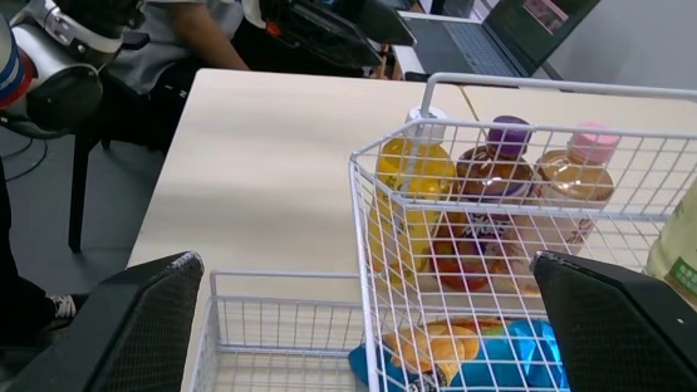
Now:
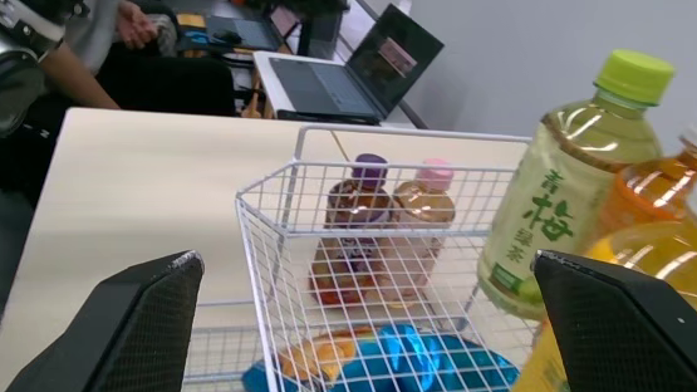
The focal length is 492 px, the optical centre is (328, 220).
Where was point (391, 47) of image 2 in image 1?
[538, 0]
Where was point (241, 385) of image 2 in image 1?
[347, 363]
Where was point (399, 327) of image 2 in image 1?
[537, 324]
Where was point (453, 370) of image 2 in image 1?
hidden
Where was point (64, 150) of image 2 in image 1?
[190, 112]
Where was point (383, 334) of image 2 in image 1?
[513, 333]
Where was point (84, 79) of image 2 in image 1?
[220, 42]
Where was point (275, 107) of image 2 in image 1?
[404, 69]
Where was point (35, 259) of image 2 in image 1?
[158, 216]
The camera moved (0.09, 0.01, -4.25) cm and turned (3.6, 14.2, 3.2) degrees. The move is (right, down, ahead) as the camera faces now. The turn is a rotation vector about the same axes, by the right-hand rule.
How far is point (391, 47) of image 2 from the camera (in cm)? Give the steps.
Match in image 1: (538, 0)
Lens distortion: small
Corrected for the turn = (538, 0) rotated by (-3.6, -14.2, -3.2) degrees = (392, 42)
Shift in y = 42 - 47 = -5 px, too small to triangulate
Estimated depth: about 127.7 cm
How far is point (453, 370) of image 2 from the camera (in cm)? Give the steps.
Match in image 1: hidden, so can't triangulate
Estimated depth: about 31.3 cm
